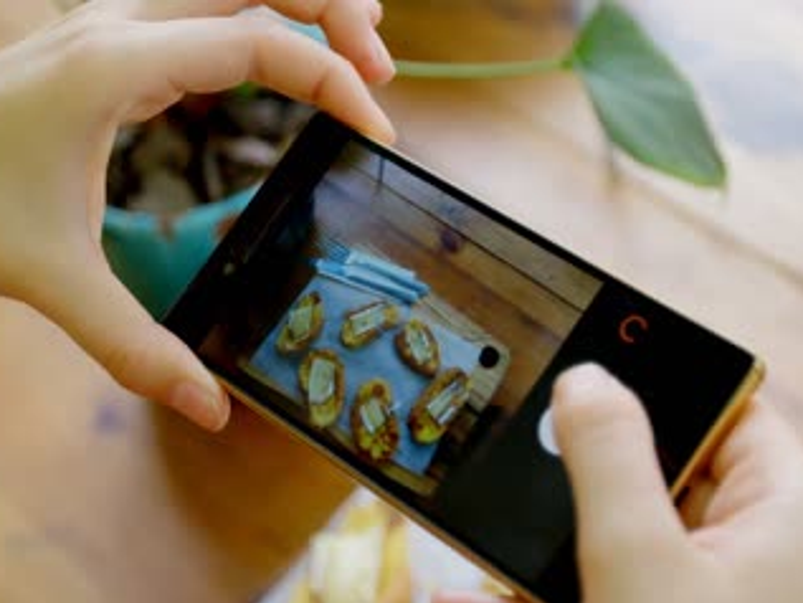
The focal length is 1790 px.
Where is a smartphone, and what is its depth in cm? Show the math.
Position in the image: (444, 348)
Opposite edges: (226, 236), (687, 480)
Size in the image = sqrt((687 - 226)^2 + (480 - 236)^2) = 522 px
Actual size ≈ 14.0 cm
Distance from the camera = focal length * actual size / size in the image = 1790 * 14.0 / 522 = 48.0 cm
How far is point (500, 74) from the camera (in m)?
0.618
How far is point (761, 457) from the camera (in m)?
0.455
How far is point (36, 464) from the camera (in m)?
0.571
